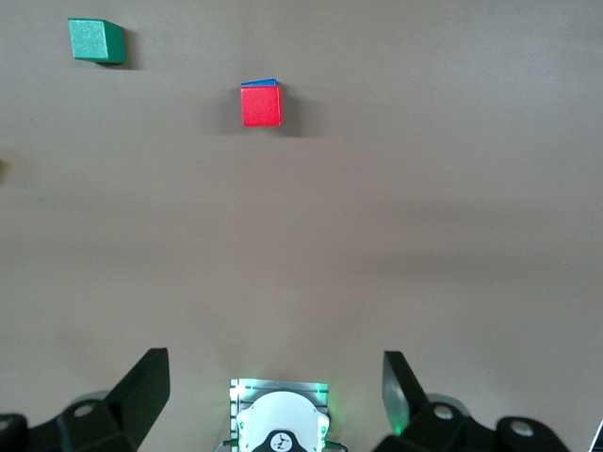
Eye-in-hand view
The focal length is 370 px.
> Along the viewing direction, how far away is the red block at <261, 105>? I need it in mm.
The camera is 500 millimetres from the red block at <261, 105>.
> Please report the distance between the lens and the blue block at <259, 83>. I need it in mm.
The camera is 506 millimetres from the blue block at <259, 83>.
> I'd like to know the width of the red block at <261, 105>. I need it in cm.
Looks like 5.2 centimetres.
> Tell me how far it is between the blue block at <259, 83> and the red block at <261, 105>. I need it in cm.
My estimate is 3.4 centimetres.
